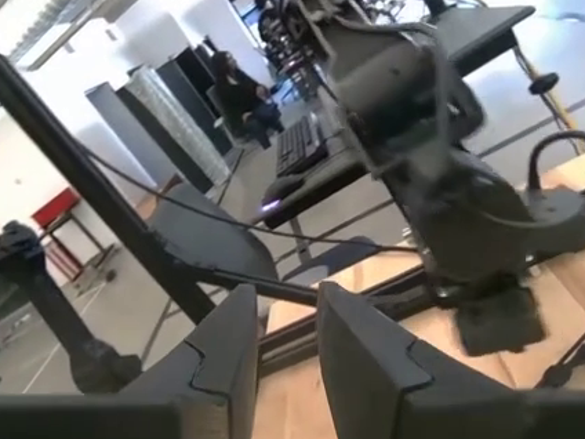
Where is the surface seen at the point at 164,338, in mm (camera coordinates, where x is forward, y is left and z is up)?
(2951, 871, -813)

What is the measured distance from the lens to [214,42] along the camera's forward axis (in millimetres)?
5102

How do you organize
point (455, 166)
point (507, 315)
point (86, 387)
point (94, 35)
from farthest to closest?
1. point (94, 35)
2. point (86, 387)
3. point (507, 315)
4. point (455, 166)

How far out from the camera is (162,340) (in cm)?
296.0

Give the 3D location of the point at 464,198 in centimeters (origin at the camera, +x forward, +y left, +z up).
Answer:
(27.6, -10.1, 1.3)

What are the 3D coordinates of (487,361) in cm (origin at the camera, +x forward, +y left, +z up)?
(50.7, -21.1, -15.4)

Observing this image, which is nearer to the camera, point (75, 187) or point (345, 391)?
point (345, 391)

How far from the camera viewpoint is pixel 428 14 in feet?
4.553

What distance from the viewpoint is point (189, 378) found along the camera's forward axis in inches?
2.33

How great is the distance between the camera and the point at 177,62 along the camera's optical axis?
5.085 meters

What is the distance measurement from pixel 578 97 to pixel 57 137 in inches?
110.25

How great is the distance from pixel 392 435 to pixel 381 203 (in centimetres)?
283.2

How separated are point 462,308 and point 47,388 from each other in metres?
3.623

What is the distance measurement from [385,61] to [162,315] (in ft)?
10.805

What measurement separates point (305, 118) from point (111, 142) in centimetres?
384.6

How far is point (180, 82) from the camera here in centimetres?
512.7

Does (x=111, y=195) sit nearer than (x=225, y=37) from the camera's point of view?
Yes

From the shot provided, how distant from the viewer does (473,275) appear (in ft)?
0.989

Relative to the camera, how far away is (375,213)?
2.783 metres

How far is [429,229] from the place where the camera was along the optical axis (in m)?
0.287

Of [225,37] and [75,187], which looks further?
[225,37]

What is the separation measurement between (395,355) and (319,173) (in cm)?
103.5

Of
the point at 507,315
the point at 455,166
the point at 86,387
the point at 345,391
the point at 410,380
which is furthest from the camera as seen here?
the point at 86,387
